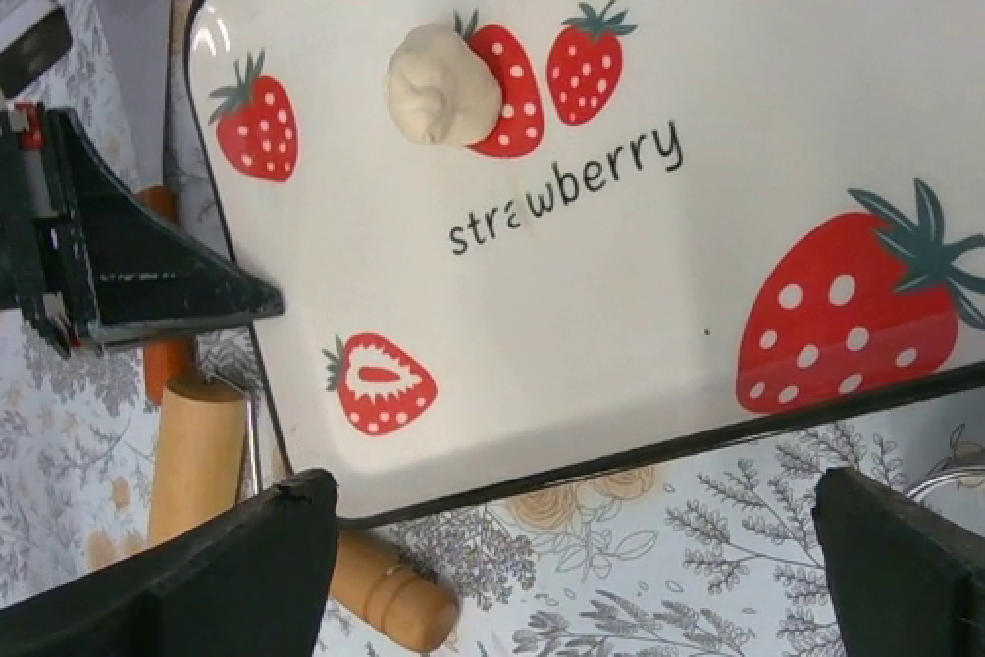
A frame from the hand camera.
1. Which side of the fingers is the dough on, and how far over?
5.0 centimetres to the left.
2. After going 45 centimetres forward, am I still short of the dough? (Y/N)
N.
3. What direction, left or right, puts the gripper in line with the strawberry tray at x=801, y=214?
Right.
